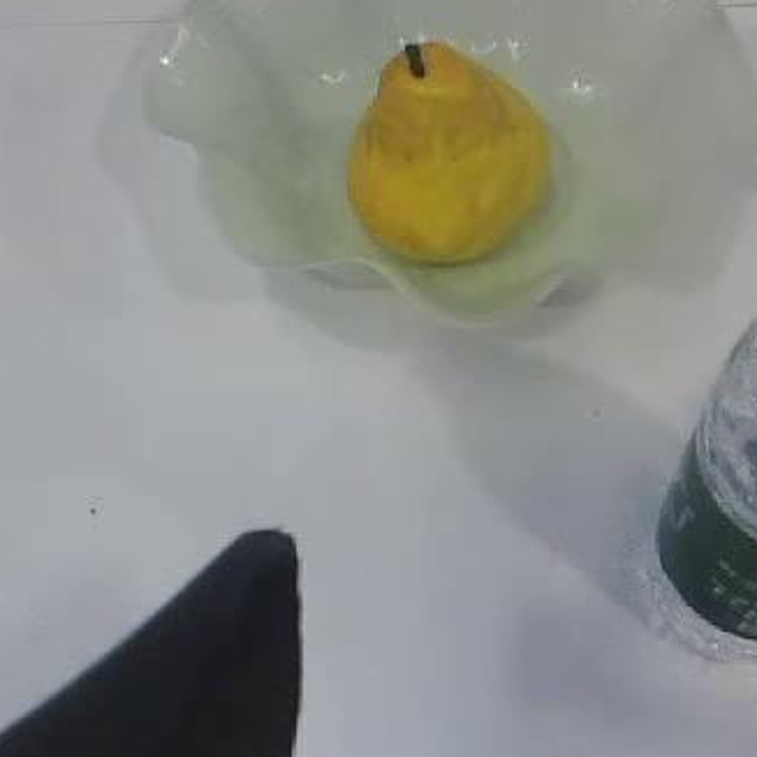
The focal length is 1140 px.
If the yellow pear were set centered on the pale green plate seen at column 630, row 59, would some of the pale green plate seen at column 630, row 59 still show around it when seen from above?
yes

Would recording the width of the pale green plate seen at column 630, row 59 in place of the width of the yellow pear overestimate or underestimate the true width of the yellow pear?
overestimate

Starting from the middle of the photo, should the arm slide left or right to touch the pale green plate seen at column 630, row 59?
right

